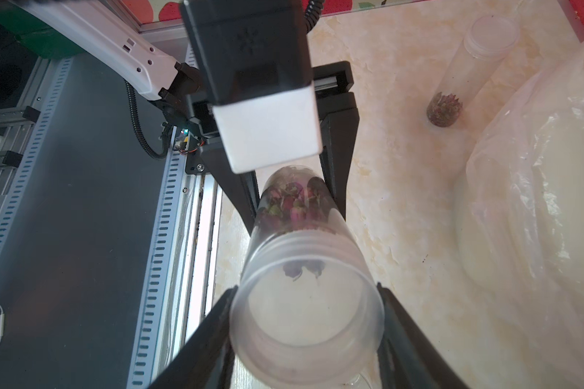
- left/right shift for the lid at (492, 35): right by 8.8 inches
- approach-axis distance from the jaw tips to the lid at (492, 35): 10.5 inches
- Up or down in image to aim the fingers at the lid at (492, 35): up
